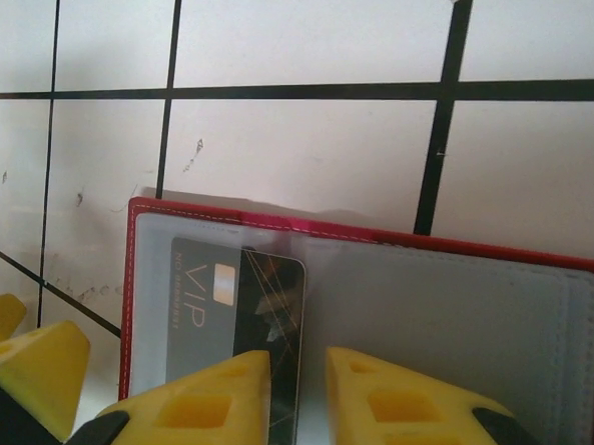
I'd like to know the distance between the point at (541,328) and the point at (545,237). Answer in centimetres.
1.7
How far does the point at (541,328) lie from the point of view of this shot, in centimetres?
7.5
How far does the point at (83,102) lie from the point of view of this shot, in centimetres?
18.1
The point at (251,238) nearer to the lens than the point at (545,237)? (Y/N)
N.
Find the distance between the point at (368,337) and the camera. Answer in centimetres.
9.6
